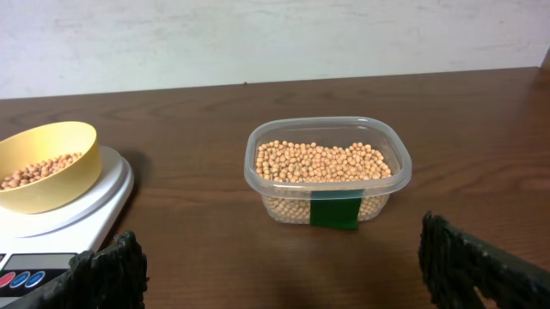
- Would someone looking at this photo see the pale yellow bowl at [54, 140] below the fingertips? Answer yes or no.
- No
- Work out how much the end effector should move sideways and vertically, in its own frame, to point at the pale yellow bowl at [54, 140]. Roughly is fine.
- 27cm left and 5cm down
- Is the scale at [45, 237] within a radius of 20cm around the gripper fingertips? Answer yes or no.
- No
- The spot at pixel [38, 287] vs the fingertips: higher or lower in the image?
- Lower
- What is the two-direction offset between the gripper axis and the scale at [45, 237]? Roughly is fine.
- 23cm left and 12cm down
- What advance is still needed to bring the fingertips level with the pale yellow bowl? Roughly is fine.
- 24cm
